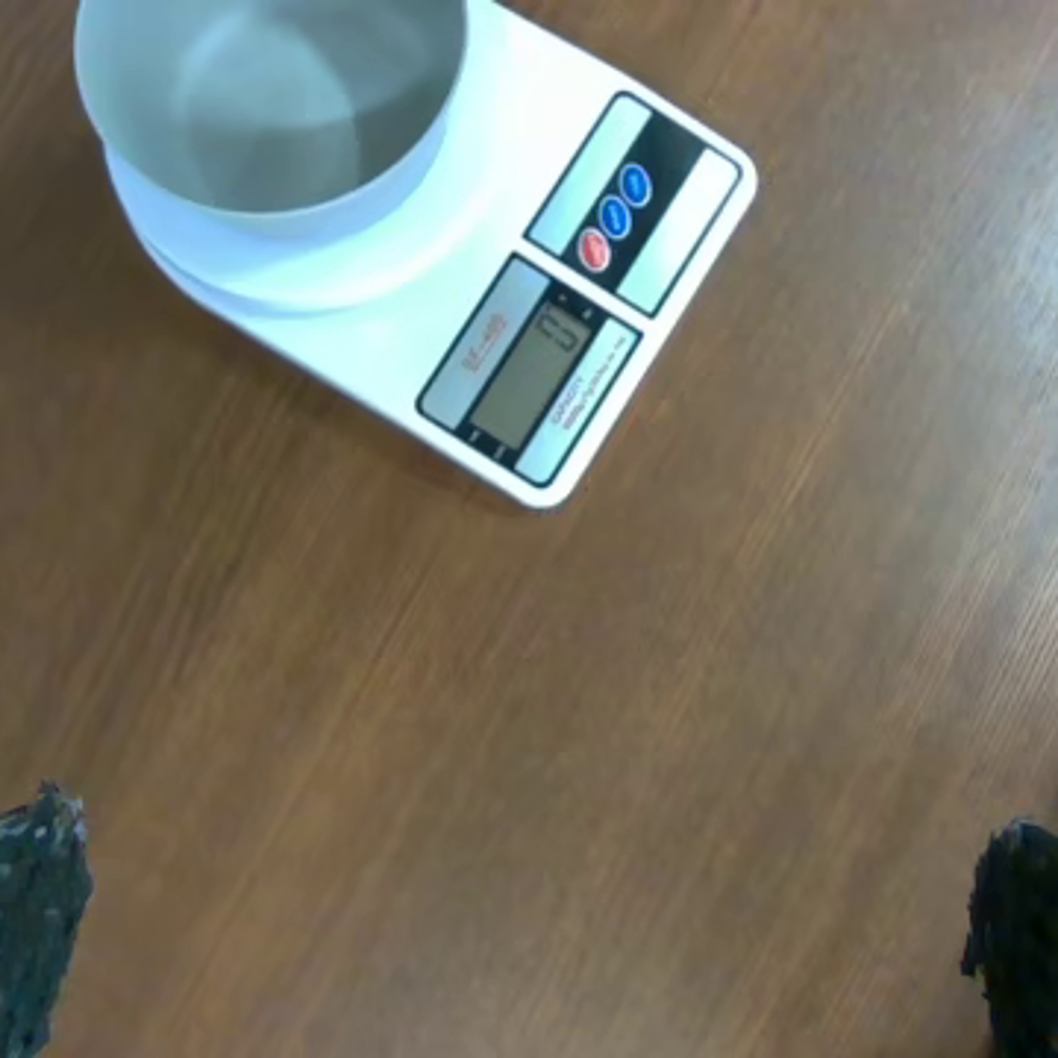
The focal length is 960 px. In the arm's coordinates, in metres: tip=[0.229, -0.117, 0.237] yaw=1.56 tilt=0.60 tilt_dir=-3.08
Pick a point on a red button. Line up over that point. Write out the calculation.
Red button: at (592, 245)
Where the gripper would land: (578, 727)
Error right in the image ≈ 0.005 m
Error up in the image ≈ 0.172 m
Image right, in the arm's axes = (cos(yaw), sin(yaw)) = (cos(1.56), sin(1.56)) = (0.011, 1.000)
Image up, in the arm's axes = (-sin(yaw), cos(yaw)) = (-1.000, 0.011)
Move = error right × image right + error up × image up = 0.005 × (0.011, 1.000) + 0.172 × (-1.000, 0.011) = (-0.172, 0.007) m
Target = tip + move = (0.229, -0.117) + (-0.172, 0.007) = (0.057, -0.110) m
Distance to move = √((-0.172)² + 0.007²) = 0.172 m
Lined up to begin with (within 0.02 m)? 0.172 ≥ 0.02, so no
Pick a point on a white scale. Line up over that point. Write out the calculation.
White scale: at (480, 312)
Where the gripper would land: (578, 727)
Error right in the image ≈ -0.035 m
Error up in the image ≈ 0.146 m
Image right, in the arm's axes = (cos(yaw), sin(yaw)) = (cos(1.56), sin(1.56)) = (0.011, 1.000)
Image up, in the arm's axes = (-sin(yaw), cos(yaw)) = (-1.000, 0.011)
Move = error right × image right + error up × image up = -0.035 × (0.011, 1.000) + 0.146 × (-1.000, 0.011) = (-0.146, -0.033) m
Target = tip + move = (0.229, -0.117) + (-0.146, -0.033) = (0.083, -0.150) m
Distance to move = √((-0.146)² + (-0.033)²) = 0.150 m
Lined up to begin with (within 0.02 m)? 0.150 ≥ 0.02, so no
